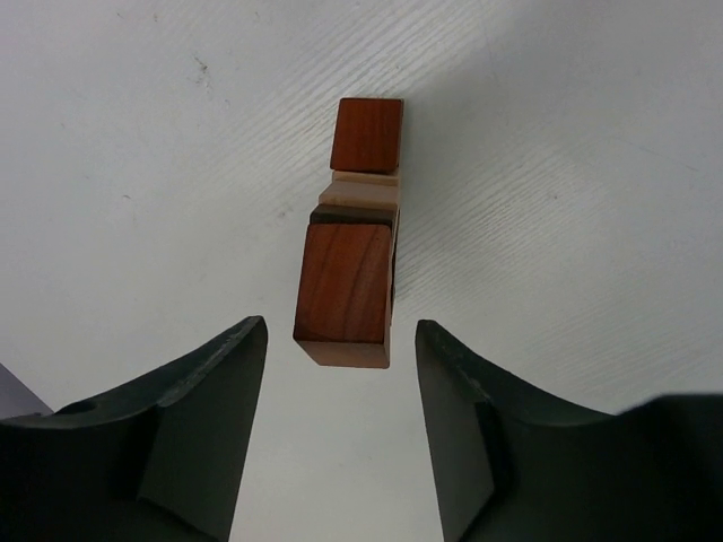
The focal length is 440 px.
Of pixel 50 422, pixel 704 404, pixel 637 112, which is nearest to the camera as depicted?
pixel 704 404

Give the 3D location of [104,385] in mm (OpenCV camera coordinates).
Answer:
(-197, 84, 342)

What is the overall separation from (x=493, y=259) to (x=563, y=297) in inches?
1.93

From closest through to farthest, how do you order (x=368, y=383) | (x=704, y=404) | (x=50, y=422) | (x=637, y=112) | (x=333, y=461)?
(x=704, y=404)
(x=50, y=422)
(x=637, y=112)
(x=368, y=383)
(x=333, y=461)

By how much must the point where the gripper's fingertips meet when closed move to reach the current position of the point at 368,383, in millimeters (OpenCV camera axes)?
(13, 56, 157)

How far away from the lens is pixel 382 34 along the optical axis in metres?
0.223

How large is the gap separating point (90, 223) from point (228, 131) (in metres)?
0.117

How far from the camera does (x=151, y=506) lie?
70 mm

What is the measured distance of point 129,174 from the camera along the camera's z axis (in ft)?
0.887

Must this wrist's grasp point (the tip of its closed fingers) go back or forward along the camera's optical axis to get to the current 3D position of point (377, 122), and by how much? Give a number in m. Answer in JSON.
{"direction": "forward", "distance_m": 0.053}

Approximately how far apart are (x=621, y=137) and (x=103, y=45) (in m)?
0.285

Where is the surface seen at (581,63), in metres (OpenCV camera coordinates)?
(0.111, -0.106, 0.216)

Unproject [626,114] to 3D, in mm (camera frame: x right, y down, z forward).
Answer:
(136, -83, 221)

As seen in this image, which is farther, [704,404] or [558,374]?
[558,374]

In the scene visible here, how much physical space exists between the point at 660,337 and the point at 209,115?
297 millimetres

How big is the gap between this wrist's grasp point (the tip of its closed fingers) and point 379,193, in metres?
0.056

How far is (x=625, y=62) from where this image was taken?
21.3cm

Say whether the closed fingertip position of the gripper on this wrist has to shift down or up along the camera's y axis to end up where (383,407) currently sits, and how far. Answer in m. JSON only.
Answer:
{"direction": "down", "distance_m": 0.074}

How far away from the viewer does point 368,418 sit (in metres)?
0.318

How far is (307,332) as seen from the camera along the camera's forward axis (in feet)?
0.474

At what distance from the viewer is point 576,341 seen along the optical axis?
27.3 cm

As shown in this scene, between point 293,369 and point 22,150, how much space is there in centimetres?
22.3

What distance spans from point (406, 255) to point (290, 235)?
0.234 feet

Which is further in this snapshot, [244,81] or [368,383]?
[368,383]

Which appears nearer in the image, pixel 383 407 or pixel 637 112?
pixel 637 112

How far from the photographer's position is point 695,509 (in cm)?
3.3

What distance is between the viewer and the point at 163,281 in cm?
29.7
